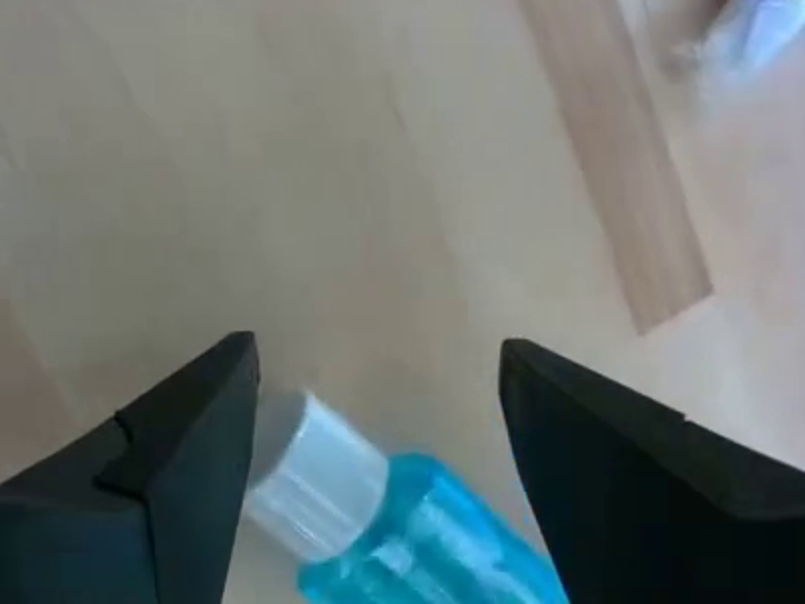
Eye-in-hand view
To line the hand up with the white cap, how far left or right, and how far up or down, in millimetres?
10 millimeters left, then 18 millimeters down.
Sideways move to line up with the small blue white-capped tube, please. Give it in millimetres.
9 millimeters right.
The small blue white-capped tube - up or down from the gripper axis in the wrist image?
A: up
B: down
B: down
